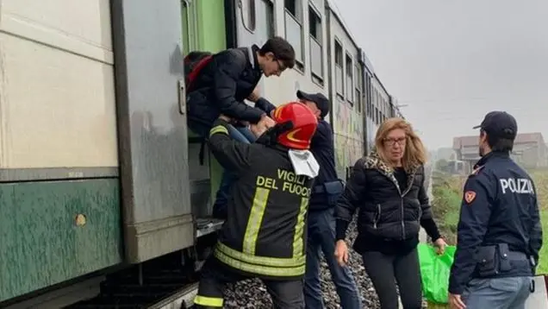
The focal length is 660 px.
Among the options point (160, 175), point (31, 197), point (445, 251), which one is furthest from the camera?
point (445, 251)

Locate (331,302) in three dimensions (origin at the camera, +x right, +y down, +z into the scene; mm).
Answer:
(540, 1392, 6254)

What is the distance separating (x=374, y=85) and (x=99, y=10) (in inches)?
605

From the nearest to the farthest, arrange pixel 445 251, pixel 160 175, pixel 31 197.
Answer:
pixel 31 197, pixel 160 175, pixel 445 251

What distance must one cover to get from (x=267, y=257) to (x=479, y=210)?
1143mm

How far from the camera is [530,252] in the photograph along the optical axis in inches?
139

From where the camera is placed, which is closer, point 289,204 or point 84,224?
point 84,224

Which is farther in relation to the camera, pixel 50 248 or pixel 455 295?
pixel 455 295

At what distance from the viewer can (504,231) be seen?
11.2 feet

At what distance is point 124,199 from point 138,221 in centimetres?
13

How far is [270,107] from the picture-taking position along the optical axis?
482cm

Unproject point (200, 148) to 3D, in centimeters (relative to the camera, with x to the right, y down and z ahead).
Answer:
(-51, -5, 464)

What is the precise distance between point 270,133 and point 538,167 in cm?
3000

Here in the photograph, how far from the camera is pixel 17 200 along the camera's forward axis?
2318 mm

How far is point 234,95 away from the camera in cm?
423

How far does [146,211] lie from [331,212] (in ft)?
6.38

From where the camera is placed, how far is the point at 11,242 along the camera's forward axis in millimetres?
2295

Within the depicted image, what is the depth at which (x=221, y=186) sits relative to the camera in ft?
14.8

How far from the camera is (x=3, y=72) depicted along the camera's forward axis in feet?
7.46

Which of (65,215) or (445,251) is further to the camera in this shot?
(445,251)

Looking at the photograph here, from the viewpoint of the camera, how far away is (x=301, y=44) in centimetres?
759

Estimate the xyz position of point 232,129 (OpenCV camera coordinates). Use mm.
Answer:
(-276, -162, 4387)

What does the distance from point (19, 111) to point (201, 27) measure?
238 centimetres
